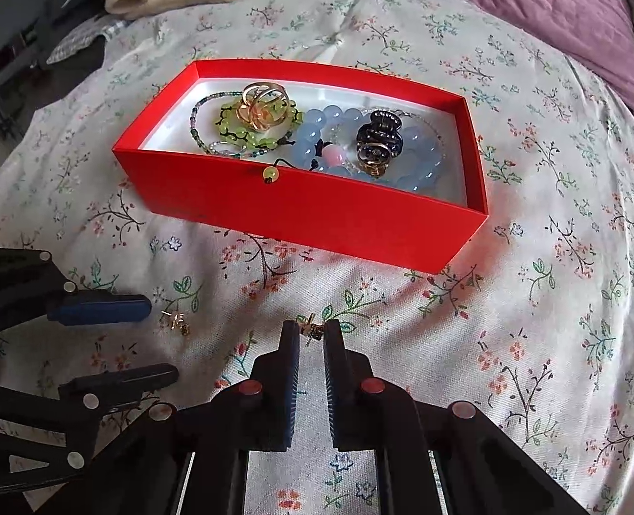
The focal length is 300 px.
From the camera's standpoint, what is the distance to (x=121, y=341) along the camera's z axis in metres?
0.13

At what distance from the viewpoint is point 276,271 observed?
0.495ft

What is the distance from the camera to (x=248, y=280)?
0.15 metres

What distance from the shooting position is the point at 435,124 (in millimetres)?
152

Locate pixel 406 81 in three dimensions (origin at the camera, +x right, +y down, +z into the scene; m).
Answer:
(0.053, -0.104, 0.147)

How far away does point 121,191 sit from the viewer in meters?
0.17

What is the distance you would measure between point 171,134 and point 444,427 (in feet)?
0.62

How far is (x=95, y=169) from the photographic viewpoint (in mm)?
186

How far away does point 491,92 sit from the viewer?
0.23m

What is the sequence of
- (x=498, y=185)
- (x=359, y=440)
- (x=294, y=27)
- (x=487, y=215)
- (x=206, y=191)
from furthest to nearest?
(x=294, y=27), (x=498, y=185), (x=206, y=191), (x=487, y=215), (x=359, y=440)

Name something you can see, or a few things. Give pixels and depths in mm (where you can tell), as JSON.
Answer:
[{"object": "gold ring", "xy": [261, 104]}, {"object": "dark clip", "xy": [377, 142], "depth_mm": 136}, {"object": "small gold earring", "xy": [176, 320], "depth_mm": 138}, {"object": "green bead bracelet", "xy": [245, 135]}, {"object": "blue bead bracelet", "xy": [410, 155]}, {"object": "bedspread", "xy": [561, 314], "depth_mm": 134}]

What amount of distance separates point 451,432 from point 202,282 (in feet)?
0.44

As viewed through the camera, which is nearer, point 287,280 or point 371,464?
point 371,464

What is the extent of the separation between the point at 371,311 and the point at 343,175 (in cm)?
6.8

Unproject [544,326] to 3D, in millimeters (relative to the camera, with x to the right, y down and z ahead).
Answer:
(133, 40, 131)

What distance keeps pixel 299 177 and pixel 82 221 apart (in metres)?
0.17

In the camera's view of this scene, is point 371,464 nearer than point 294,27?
Yes

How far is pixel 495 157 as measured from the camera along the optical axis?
192mm
